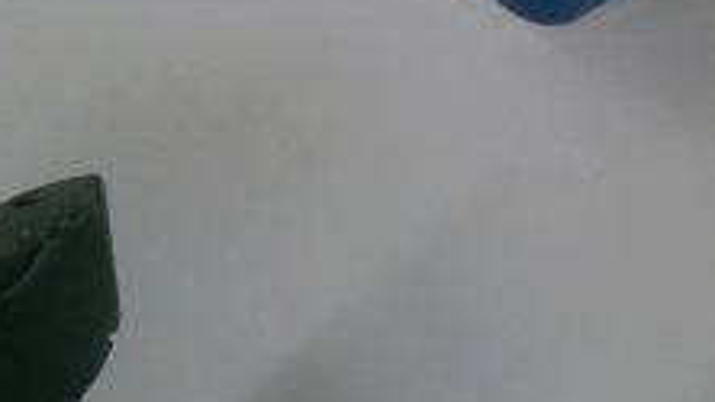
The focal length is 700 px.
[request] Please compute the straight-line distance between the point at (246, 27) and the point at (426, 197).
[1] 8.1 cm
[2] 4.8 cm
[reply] 1
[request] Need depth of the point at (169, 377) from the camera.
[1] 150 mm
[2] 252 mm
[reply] 1
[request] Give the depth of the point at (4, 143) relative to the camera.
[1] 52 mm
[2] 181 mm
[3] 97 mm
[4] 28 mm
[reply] 2
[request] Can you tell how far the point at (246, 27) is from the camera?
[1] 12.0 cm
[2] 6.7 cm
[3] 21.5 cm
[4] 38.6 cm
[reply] 3
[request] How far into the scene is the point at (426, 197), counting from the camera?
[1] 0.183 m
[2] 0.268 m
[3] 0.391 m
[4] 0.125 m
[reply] 1
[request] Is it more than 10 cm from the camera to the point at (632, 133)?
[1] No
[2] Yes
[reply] 2
